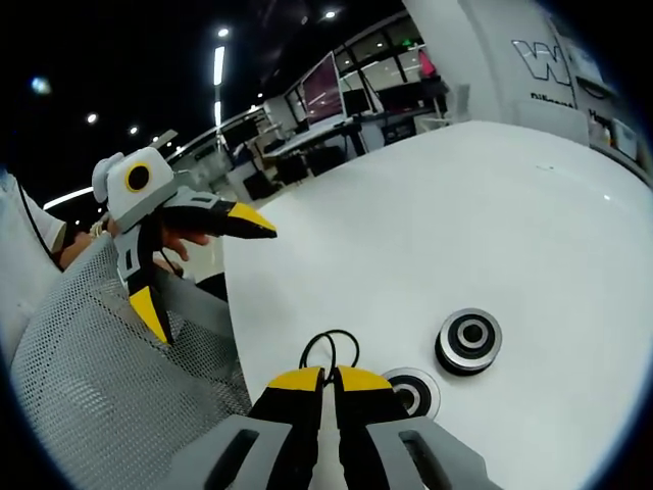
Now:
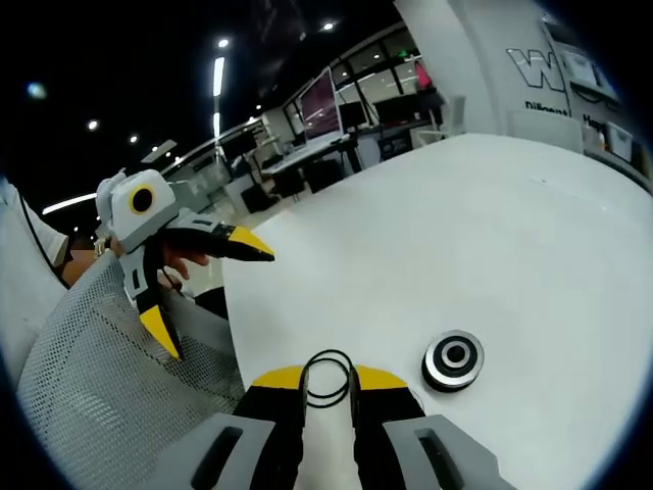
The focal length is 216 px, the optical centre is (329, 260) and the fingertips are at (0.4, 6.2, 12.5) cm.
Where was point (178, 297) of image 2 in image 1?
[175, 279]
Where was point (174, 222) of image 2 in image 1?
[172, 200]
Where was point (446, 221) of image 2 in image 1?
[454, 200]
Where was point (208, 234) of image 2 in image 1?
[207, 210]
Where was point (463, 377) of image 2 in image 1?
[481, 359]
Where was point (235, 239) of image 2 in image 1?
[235, 215]
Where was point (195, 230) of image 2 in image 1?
[193, 207]
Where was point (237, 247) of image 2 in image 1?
[237, 223]
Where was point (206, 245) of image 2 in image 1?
[205, 223]
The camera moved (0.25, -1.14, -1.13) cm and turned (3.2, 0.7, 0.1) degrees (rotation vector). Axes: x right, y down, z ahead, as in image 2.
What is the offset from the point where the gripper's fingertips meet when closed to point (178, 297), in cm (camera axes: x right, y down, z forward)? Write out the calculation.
In image 1: (175, 279)
Lens distortion: too large to triangulate
Depth ≈ 21.1 cm
Right of the camera ≈ -18.2 cm
Down from the camera ≈ 4.5 cm
Offset = (right, down, depth) − fingertips = (-18.2, 4.5, 21.1) − (0.4, 6.2, 12.5) = (-18.6, -1.7, 8.6) cm
Is that point where the fingertips would close? no
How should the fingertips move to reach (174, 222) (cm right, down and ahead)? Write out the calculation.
In image 1: (172, 200)
Lens distortion: too large to triangulate
Depth ≈ 18.4 cm
Right of the camera ≈ -16.4 cm
Down from the camera ≈ -4.1 cm
Offset = (right, down, depth) − fingertips = (-16.4, -4.1, 18.4) − (0.4, 6.2, 12.5) = (-16.8, -10.3, 5.9) cm
Is that point where the fingertips would close? no
